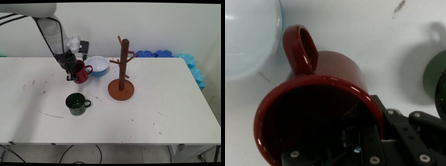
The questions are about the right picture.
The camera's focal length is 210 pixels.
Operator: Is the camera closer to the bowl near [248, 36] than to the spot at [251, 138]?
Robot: Yes
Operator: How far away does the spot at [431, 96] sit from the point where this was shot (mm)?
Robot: Approximately 285 millimetres
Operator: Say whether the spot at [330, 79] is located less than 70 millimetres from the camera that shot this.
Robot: No
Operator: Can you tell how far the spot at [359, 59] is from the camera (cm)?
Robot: Approximately 29.0 centimetres
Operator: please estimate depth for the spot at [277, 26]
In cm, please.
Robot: Approximately 27.9 centimetres
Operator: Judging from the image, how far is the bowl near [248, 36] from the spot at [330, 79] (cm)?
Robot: Approximately 21.0 centimetres
